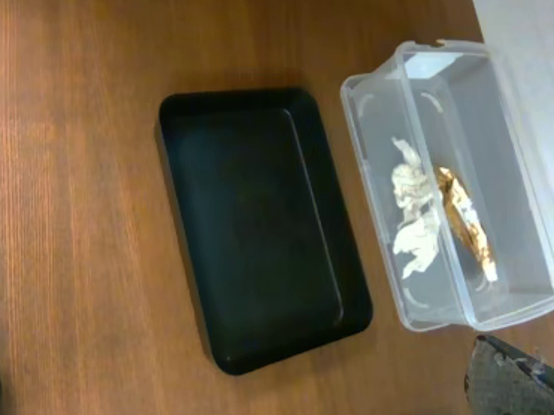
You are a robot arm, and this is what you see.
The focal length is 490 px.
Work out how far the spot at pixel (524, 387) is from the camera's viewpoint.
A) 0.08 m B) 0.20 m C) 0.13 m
A
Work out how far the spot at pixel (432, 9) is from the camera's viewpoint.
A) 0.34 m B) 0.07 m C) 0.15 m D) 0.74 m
D
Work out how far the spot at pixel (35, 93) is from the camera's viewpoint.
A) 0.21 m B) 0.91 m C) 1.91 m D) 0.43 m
D
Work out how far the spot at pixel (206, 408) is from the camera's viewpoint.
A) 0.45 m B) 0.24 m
A
